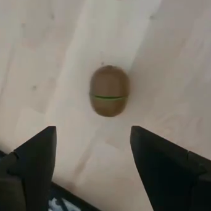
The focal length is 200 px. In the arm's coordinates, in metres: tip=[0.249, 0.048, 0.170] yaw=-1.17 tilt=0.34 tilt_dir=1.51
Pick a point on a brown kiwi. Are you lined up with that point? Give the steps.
Brown kiwi: pixel (110, 91)
Spot straight below the gripper: (121, 96)
Gap right in the picture ≈ -0.013 m
Gap up in the picture ≈ 0.006 m
Picture right, in the arm's axes = (cos(yaw), sin(yaw)) = (cos(-1.17), sin(-1.17)) = (0.390, -0.921)
Picture up, in the arm's axes = (-sin(yaw), cos(yaw)) = (0.921, 0.390)
Move = gap right * picture right + gap up * picture up = -0.013 * (0.390, -0.921) + 0.006 * (0.921, 0.390) = (0.000, 0.014) m
Goal = tip + move = (0.249, 0.048) + (0.000, 0.014) = (0.249, 0.062) m
Distance to move = sqrt(0.000^2 + 0.014^2) = 0.014 m
Lined up (within 0.02 m)? 0.014 < 0.02, so yes
